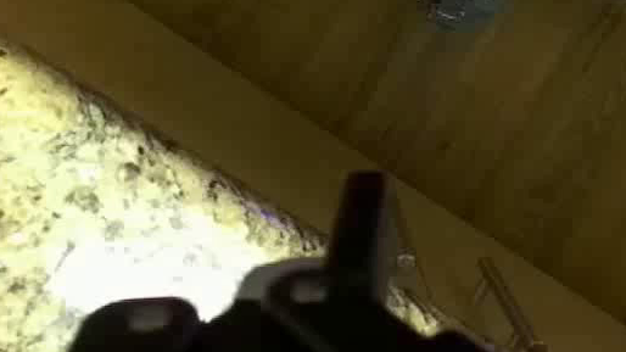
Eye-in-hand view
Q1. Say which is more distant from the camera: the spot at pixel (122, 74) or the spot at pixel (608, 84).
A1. The spot at pixel (608, 84)

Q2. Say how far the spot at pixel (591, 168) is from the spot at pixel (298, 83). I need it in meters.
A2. 0.45 m

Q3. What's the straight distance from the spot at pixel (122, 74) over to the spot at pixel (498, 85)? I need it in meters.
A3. 0.85 m

